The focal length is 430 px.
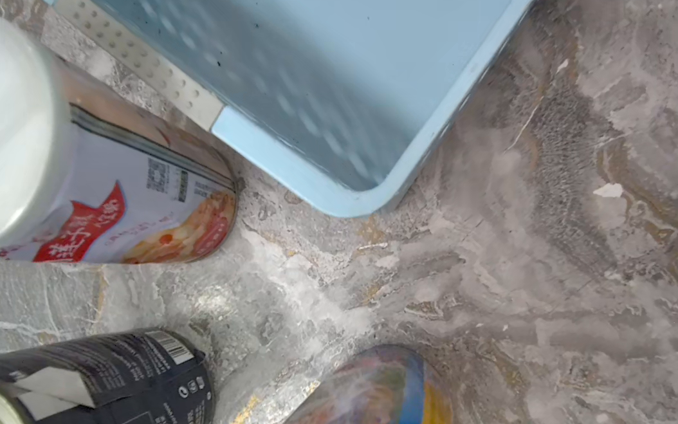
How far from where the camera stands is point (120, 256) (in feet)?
0.605

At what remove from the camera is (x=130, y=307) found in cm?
24.9

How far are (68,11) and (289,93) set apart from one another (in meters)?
0.100

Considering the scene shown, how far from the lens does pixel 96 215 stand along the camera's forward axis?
0.155 metres

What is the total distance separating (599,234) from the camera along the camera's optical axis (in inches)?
7.87

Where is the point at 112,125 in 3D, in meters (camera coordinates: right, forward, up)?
(-0.076, 0.157, 0.026)

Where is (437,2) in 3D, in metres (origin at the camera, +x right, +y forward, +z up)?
(0.052, 0.233, 0.101)

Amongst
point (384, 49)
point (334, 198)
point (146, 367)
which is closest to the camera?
point (334, 198)

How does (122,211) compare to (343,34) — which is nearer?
(122,211)

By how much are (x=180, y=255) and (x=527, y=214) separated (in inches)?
6.87

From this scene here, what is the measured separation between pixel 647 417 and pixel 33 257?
0.259 meters

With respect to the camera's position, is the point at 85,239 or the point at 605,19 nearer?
the point at 85,239

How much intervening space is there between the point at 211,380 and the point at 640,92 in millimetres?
258

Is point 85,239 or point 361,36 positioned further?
point 361,36

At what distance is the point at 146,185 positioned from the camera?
6.75 inches

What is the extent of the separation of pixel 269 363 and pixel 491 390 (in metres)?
0.115

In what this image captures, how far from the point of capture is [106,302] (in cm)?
25.3

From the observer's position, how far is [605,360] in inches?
7.52

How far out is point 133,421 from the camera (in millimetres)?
172

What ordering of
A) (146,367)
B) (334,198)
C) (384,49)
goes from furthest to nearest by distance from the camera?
1. (384,49)
2. (146,367)
3. (334,198)

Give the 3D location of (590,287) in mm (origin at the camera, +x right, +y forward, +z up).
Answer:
(122, 197, -34)

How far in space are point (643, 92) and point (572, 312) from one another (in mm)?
106

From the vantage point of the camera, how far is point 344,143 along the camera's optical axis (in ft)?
0.766
